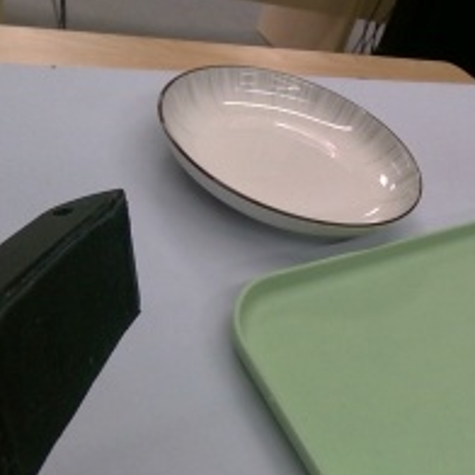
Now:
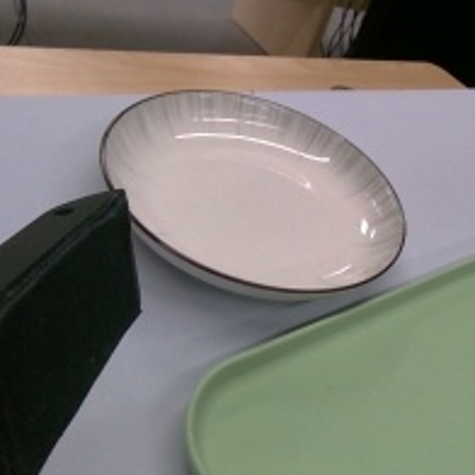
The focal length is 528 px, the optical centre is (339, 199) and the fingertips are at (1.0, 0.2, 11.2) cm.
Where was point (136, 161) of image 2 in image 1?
[185, 119]
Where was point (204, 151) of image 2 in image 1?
[244, 117]
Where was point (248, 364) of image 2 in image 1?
[285, 281]
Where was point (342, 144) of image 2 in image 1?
[366, 117]
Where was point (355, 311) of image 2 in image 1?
[377, 250]
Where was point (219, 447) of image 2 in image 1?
[261, 343]
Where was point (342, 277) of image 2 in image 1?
[368, 218]
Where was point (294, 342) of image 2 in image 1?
[325, 269]
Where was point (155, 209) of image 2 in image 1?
[203, 159]
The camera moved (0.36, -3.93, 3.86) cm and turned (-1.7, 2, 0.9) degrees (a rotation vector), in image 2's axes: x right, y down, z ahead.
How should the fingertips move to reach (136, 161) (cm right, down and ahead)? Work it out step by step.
Same point in image 1: (185, 119)
Lens distortion: small
Without the rotation = (185, 119) rotated by (1.7, -2, -0.9) degrees = (163, 105)
Parallax in y = 105 − 161 = -56 px
Pixels from centre = 105 − 199 = -94 px
Depth = (focal length × move down − pixels from centre × move ahead) ÷ parallax = (528 × (-3.93) − (-94) × 3.86) ÷ (-56) = (-2075.04 − (-362.84)) ÷ (-56) = -1712.2 ÷ (-56) = 30.6 cm
Right of the camera = (x − centre x) × depth ÷ focal length = (136 − 339) × 30.6 ÷ 528 = -11.8 cm
Down from the camera = (y − centre y) × depth ÷ focal length = (161 − 199) × 30.6 ÷ 528 = -2.2 cm
Offset = (right, down, depth) − fingertips = (-11.8, -2.2, 30.6) − (1.0, 0.2, 11.2) = (-12.8, -2.4, 19.4) cm
Between the fingers? no
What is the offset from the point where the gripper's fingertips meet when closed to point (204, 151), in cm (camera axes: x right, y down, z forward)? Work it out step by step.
Same point in image 1: (244, 117)
Lens distortion: small
Without the rotation = (244, 117) rotated by (1.7, -2, -0.9) degrees = (223, 102)
Parallax in y = 102 − 151 = -49 px
Pixels from centre = 102 − 199 = -97 px
Depth = (focal length × move down − pixels from centre × move ahead) ÷ parallax = (528 × (-3.93) − (-97) × 3.86) ÷ (-49) = (-2075.04 − (-374.42)) ÷ (-49) = -1700.62 ÷ (-49) = 34.7 cm
Right of the camera = (x − centre x) × depth ÷ focal length = (204 − 339) × 34.7 ÷ 528 = -8.9 cm
Down from the camera = (y − centre y) × depth ÷ focal length = (151 − 199) × 34.7 ÷ 528 = -3.2 cm
Offset = (right, down, depth) − fingertips = (-8.9, -3.2, 34.7) − (1.0, 0.2, 11.2) = (-9.9, -3.4, 23.5) cm
Between the fingers? no
